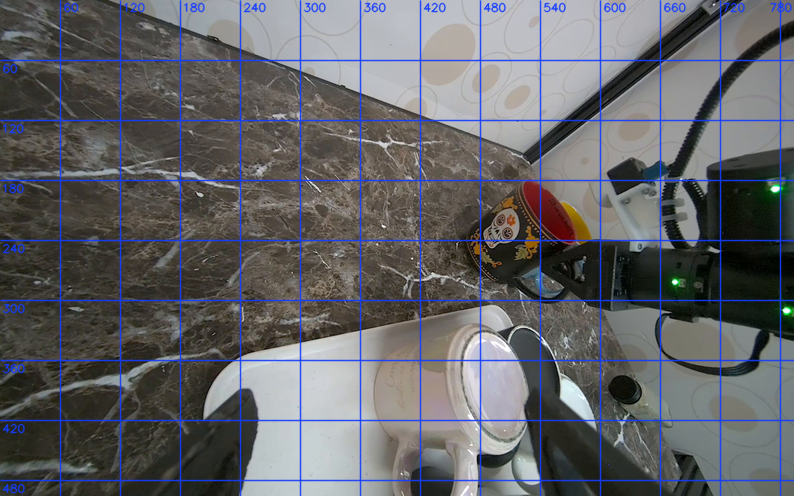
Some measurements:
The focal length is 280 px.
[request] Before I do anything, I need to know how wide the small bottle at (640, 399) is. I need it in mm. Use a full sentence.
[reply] To fit around the small bottle at (640, 399), the fingers should spread 55mm.
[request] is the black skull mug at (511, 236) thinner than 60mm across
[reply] nope
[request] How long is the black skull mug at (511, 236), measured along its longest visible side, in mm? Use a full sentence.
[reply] The maximum extent of the black skull mug at (511, 236) is roughly 147mm.
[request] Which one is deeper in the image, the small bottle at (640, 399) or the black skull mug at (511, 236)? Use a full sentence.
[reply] As for the black skull mug at (511, 236) and the small bottle at (640, 399), the farther away is the small bottle.
